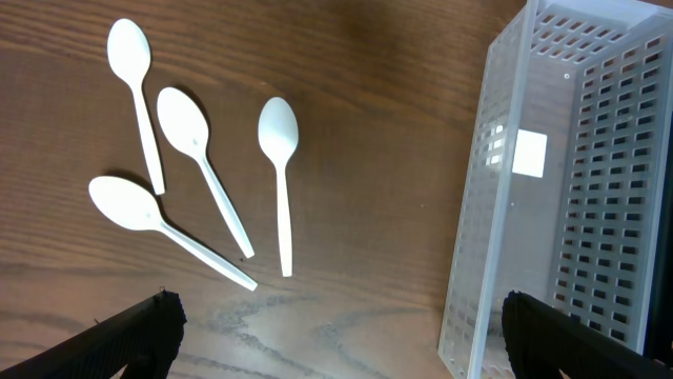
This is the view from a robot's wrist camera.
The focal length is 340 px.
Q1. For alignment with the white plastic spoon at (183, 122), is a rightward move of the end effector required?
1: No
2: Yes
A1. 1

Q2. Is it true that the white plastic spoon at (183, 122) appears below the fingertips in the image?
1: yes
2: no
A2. 2

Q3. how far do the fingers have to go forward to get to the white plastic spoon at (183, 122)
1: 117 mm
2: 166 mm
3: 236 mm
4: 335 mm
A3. 3

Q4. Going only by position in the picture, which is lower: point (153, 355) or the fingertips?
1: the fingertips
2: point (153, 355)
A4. 2

